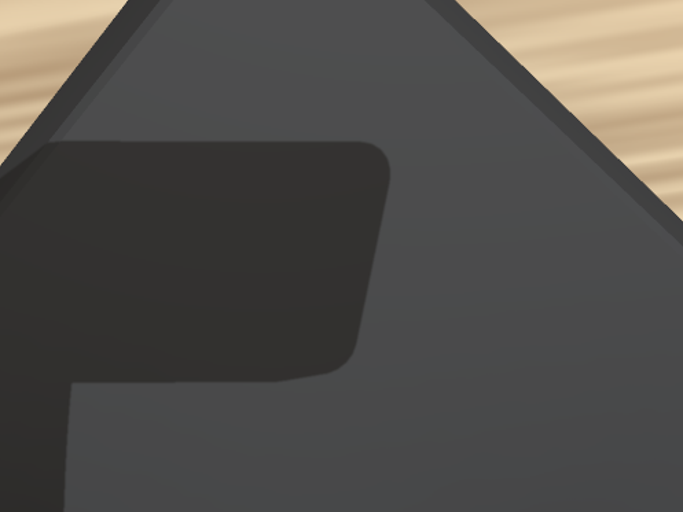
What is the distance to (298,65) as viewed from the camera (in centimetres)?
7.2

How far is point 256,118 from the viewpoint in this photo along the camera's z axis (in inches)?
2.93

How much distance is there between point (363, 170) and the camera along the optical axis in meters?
0.078

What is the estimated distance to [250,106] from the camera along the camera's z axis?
7.4 centimetres

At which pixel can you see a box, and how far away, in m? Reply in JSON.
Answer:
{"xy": [315, 315], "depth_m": 0.087}

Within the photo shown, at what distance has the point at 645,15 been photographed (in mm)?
128
